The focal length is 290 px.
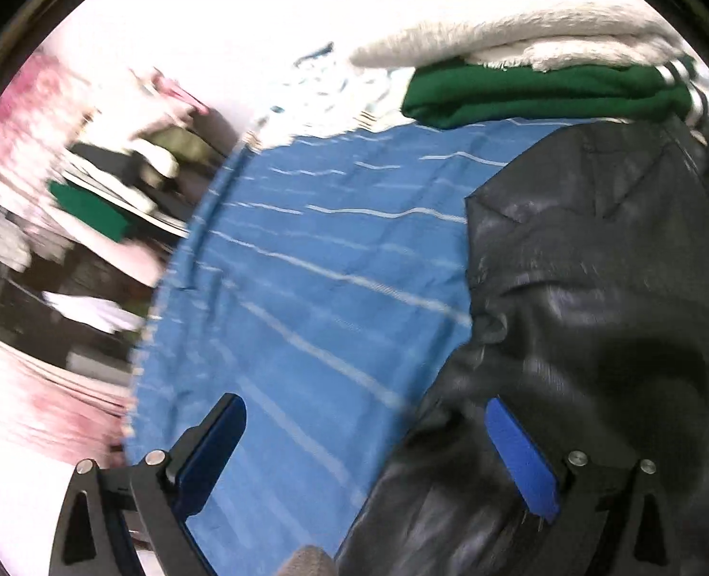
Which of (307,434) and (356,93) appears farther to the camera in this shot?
(356,93)

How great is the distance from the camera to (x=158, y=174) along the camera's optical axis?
3.841 feet

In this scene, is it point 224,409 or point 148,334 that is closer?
point 224,409

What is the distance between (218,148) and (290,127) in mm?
1391

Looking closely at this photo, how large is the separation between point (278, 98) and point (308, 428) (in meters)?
0.905

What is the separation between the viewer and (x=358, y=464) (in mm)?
189

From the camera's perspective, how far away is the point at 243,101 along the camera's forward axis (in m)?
1.277

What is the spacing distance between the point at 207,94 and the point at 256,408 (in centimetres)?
170.3

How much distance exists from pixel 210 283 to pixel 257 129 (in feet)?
1.520

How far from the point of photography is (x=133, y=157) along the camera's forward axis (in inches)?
41.04

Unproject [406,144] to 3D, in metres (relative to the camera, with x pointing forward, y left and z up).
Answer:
(0.320, -0.061, 0.174)

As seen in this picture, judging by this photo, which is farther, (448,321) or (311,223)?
(311,223)

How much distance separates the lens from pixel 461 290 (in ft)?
0.679

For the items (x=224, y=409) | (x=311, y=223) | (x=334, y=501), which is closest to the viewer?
(x=224, y=409)

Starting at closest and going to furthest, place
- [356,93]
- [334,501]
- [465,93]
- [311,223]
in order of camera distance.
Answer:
1. [334,501]
2. [465,93]
3. [311,223]
4. [356,93]

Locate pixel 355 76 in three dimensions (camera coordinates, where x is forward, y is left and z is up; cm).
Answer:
(52.3, 0.2, 46.6)

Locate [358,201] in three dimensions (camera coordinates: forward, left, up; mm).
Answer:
(338, -4, 102)

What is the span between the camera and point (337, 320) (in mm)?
273

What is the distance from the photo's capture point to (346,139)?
0.424 m

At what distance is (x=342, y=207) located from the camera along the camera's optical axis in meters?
0.353

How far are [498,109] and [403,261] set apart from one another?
190mm

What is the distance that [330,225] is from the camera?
0.352 meters

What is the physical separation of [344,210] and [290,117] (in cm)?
46.5
